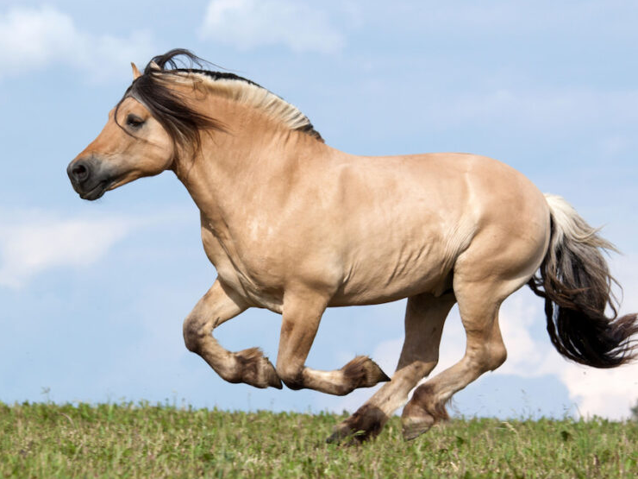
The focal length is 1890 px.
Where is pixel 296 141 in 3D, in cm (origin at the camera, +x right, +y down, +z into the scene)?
(-15, -63, 1212)

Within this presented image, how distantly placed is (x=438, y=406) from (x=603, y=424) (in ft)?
16.0

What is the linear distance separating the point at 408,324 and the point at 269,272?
2.37 metres

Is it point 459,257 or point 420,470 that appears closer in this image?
point 420,470

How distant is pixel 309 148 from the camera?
40.0 ft

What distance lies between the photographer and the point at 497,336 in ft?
43.5

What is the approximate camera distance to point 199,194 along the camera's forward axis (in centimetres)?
1208

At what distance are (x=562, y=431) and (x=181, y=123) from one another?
4331mm

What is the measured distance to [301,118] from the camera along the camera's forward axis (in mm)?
12342

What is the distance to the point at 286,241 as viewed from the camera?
11.6m

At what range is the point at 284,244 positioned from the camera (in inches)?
456

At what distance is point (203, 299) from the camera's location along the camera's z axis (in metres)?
13.0

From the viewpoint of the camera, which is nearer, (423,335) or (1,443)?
(1,443)

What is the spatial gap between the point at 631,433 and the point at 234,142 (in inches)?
217

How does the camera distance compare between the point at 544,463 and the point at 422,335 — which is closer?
the point at 544,463

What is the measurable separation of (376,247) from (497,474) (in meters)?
2.32

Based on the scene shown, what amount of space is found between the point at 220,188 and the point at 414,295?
234cm

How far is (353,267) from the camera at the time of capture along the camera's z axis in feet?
39.4

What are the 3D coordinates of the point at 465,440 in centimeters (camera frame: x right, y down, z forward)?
(100, 136, 1285)

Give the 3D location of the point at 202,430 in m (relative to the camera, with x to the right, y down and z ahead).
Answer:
(-0.85, 1.38, 13.72)

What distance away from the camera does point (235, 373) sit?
12486 millimetres
